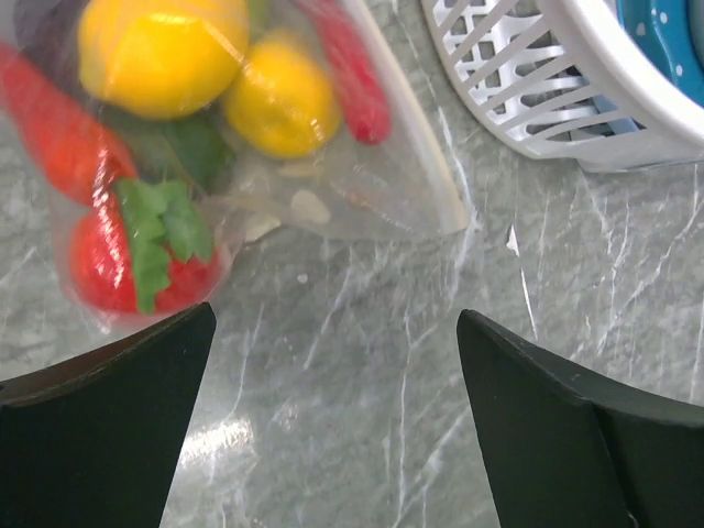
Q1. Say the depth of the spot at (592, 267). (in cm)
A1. It's about 37.5 cm away.

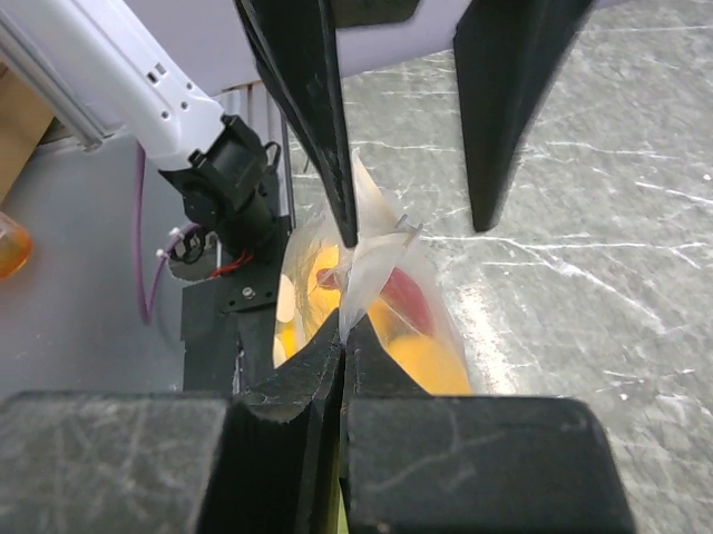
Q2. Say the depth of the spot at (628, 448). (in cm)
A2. It's about 32.8 cm away.

